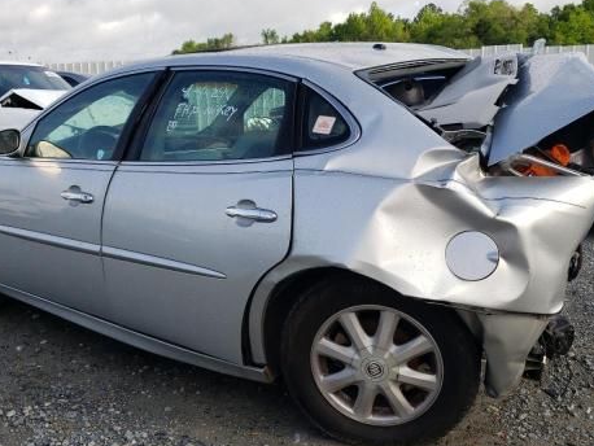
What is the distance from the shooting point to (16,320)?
14.9ft

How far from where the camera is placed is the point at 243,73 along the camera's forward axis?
3.27 meters

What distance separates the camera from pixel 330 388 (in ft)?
9.56

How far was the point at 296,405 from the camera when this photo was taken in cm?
313

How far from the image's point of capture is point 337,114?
2.90 m

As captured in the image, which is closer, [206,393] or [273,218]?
[273,218]

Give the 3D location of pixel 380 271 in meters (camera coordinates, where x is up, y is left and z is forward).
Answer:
(-0.17, -0.30, 2.59)

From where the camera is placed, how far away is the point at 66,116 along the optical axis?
3936 mm

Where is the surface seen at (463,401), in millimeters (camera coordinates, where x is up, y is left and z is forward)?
(-669, -625, 2739)

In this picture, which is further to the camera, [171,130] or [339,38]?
[339,38]

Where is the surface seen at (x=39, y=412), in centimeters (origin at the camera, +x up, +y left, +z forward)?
(-87, 118, 330)

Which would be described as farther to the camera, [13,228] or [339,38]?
[339,38]

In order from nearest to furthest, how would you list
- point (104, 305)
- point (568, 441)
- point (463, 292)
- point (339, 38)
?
point (463, 292) < point (568, 441) < point (104, 305) < point (339, 38)

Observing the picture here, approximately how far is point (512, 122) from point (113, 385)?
225 centimetres

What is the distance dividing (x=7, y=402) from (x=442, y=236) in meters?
2.22

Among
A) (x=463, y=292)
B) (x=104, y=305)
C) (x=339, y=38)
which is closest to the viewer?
(x=463, y=292)

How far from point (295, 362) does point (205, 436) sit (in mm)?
543

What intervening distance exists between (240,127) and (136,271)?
808 millimetres

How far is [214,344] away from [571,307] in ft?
8.31

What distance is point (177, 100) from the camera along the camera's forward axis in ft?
11.4

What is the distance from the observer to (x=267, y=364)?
121 inches

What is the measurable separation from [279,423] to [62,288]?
54.9 inches

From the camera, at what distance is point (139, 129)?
3.48 m
